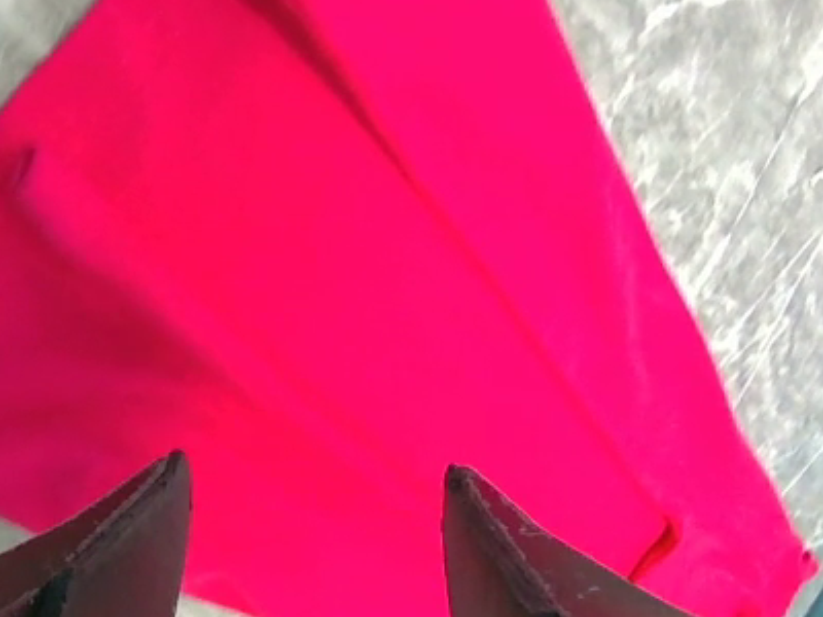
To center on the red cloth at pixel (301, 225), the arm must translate left.
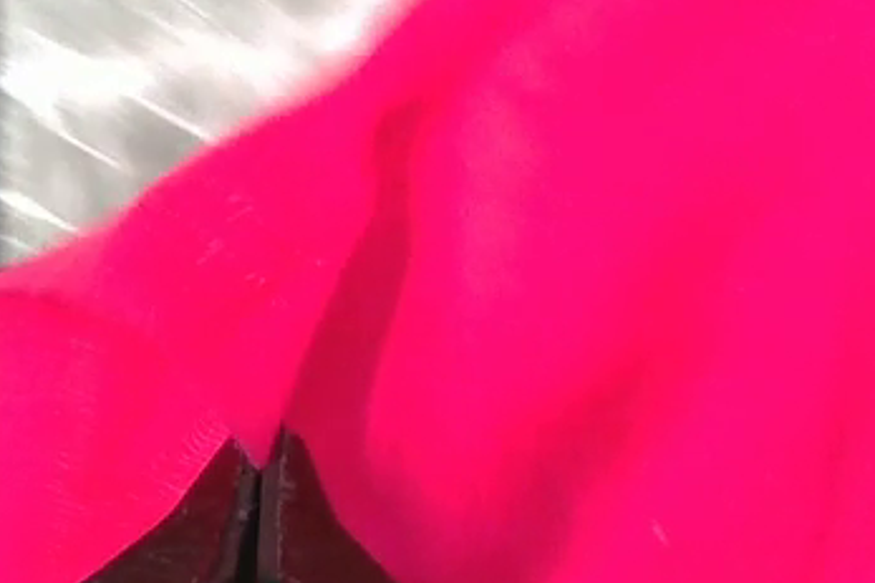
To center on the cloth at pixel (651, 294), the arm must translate right.
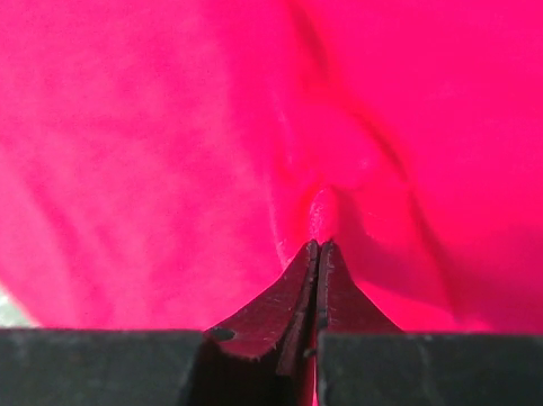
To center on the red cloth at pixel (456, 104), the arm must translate right.
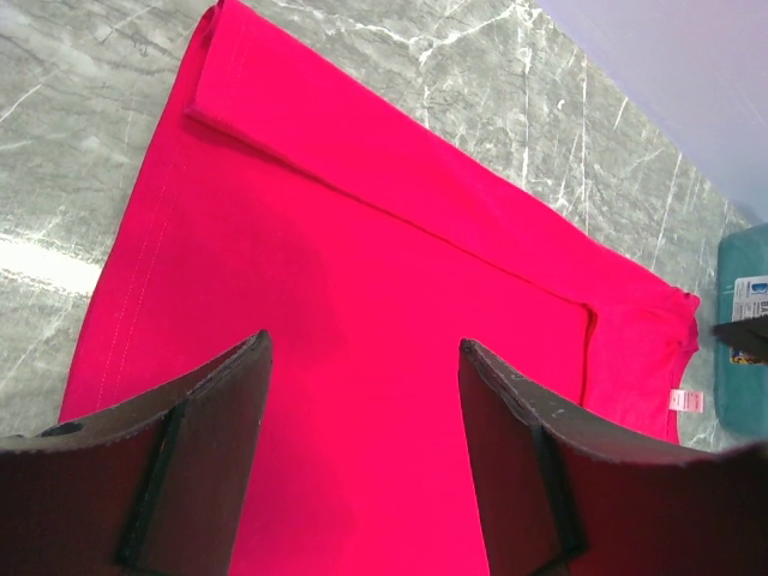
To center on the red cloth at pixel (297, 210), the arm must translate left.
